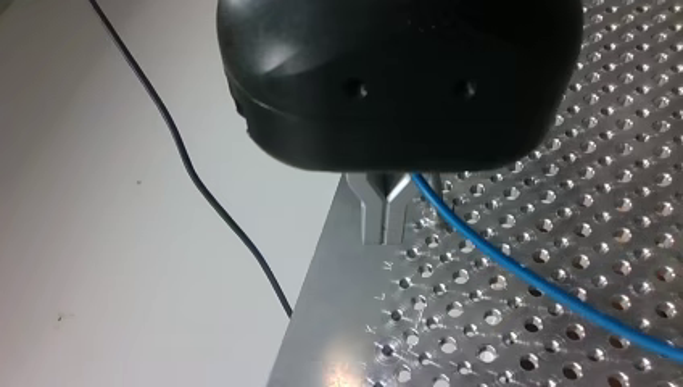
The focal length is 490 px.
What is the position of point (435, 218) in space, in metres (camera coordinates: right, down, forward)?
(0.055, 0.006, 0.302)

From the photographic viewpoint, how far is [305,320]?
288mm

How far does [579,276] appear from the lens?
26.3 cm

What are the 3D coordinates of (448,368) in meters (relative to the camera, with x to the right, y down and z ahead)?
(0.053, 0.083, 0.254)

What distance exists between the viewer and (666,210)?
272mm

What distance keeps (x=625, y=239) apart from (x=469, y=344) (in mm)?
105

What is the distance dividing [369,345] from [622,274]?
13.9 cm

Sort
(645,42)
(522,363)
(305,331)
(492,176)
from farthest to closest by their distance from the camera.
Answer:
(645,42)
(492,176)
(305,331)
(522,363)

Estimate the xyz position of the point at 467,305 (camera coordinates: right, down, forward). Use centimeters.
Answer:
(6.6, 5.3, 26.9)

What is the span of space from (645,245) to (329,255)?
0.176 metres

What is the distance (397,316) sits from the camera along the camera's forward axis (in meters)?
0.278

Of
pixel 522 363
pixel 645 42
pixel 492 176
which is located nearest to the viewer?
pixel 522 363

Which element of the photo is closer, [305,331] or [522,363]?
[522,363]

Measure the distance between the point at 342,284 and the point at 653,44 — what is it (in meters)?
0.266

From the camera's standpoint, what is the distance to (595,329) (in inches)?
9.72

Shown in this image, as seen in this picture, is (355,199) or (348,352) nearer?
(348,352)

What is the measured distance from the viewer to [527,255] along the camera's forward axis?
0.276m

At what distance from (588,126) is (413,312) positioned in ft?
0.543

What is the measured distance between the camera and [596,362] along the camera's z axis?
9.42 inches

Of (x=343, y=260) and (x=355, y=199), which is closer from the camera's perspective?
(x=343, y=260)

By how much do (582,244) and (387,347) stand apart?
12.2cm

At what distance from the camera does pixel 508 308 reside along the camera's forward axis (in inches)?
10.35

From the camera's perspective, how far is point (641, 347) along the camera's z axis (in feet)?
0.780
